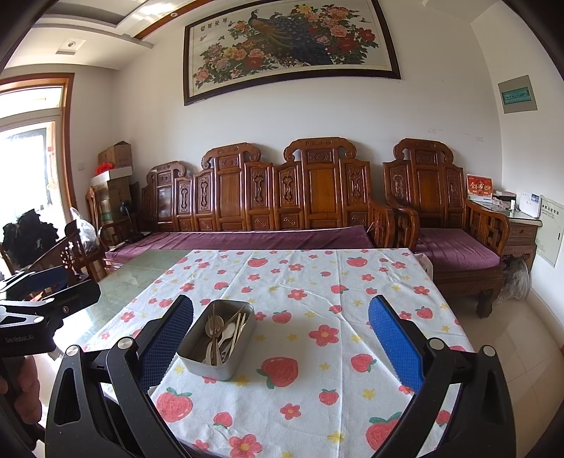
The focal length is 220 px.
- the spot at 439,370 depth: 0.05 m
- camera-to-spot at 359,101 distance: 1.28 m
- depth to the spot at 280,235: 1.44 m
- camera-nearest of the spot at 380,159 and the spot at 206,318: the spot at 206,318
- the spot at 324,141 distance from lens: 1.40 m
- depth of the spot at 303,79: 1.30 m
